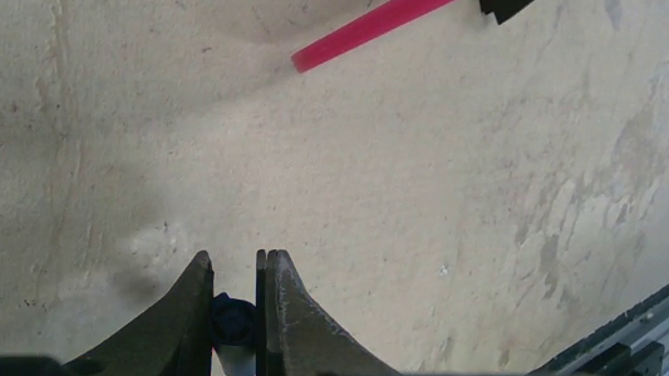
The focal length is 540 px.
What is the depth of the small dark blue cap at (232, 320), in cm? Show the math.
Actual size ≈ 1.1 cm
Edges: (232, 298), (232, 345)
Size in pixels = 345 − 298 = 47 px
Distance from the camera = focal length × actual size / size in pixels = 540 × 1.1 / 47 = 12.6 cm
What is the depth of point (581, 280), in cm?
39.8
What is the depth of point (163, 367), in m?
0.074
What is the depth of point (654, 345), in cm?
52.7
